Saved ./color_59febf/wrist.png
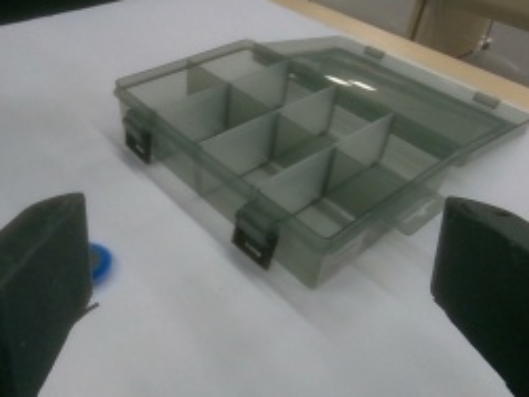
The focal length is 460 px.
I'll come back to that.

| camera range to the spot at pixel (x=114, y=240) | 26 centimetres |
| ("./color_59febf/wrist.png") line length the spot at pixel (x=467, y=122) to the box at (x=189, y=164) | 24 centimetres |
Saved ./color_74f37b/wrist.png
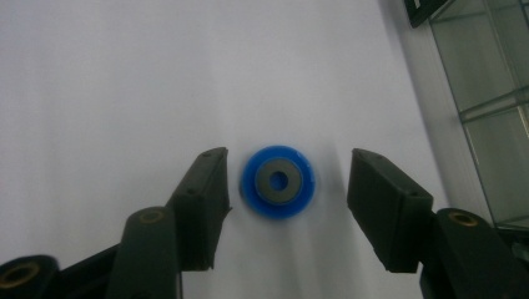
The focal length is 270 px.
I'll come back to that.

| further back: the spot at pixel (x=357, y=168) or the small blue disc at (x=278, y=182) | the small blue disc at (x=278, y=182) |
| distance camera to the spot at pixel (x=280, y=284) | 11 centimetres |
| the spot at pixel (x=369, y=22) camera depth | 13 centimetres |
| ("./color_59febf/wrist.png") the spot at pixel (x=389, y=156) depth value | 33 centimetres |
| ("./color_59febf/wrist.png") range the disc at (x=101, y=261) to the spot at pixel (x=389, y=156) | 21 centimetres |
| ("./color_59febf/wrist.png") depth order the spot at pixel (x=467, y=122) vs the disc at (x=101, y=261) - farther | the spot at pixel (x=467, y=122) |
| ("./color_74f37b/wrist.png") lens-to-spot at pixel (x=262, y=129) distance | 12 centimetres |
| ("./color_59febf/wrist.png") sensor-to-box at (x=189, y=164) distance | 28 centimetres |
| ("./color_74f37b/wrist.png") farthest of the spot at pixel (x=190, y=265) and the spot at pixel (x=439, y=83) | the spot at pixel (x=439, y=83) |
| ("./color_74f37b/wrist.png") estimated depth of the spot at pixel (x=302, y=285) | 11 centimetres |
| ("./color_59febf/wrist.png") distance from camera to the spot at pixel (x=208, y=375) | 20 centimetres |
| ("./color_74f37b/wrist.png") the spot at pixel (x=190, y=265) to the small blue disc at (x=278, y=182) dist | 5 centimetres |
